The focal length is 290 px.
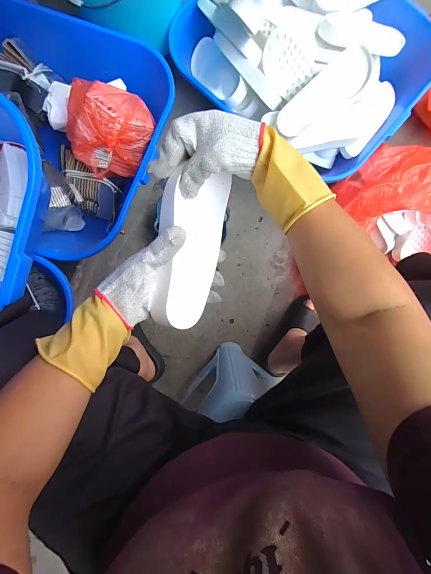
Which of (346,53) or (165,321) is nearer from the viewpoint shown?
(165,321)

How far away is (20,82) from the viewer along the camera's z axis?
0.683 metres

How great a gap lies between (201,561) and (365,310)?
0.239 metres

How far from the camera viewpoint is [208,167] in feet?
1.099

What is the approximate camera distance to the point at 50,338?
33.2 cm

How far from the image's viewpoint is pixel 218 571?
17.6 cm

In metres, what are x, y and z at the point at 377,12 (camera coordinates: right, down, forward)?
(0.422, -0.719, 0.747)

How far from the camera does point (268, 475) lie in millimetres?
233

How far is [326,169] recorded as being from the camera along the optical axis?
789mm

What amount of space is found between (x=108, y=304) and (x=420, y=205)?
732 millimetres

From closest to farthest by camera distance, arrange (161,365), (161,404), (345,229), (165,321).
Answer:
(345,229)
(165,321)
(161,404)
(161,365)

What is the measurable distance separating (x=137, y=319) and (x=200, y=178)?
198 mm

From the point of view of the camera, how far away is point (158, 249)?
337 mm

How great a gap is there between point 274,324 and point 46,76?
0.887 metres

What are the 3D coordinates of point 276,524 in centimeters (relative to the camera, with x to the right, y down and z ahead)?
(4.0, 15.4, 18.6)

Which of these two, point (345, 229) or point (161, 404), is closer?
point (345, 229)

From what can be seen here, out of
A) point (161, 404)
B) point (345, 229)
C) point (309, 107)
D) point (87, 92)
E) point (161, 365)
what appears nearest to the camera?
point (345, 229)

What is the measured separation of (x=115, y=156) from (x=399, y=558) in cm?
73.3

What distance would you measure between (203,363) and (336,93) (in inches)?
30.27

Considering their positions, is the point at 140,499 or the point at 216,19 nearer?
the point at 140,499

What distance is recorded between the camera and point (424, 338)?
25.3cm

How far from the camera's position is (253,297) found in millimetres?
856

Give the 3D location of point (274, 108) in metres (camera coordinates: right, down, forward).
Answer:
(0.144, -0.441, 0.704)
